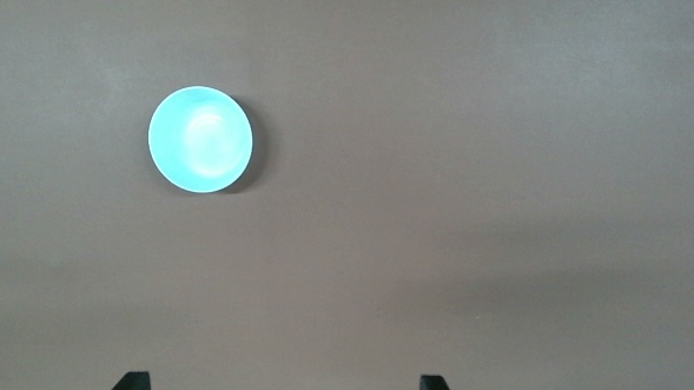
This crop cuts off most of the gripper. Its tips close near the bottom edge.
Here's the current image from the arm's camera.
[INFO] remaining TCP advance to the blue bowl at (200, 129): 40.8 cm
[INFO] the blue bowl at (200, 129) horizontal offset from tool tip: 13.0 cm to the left
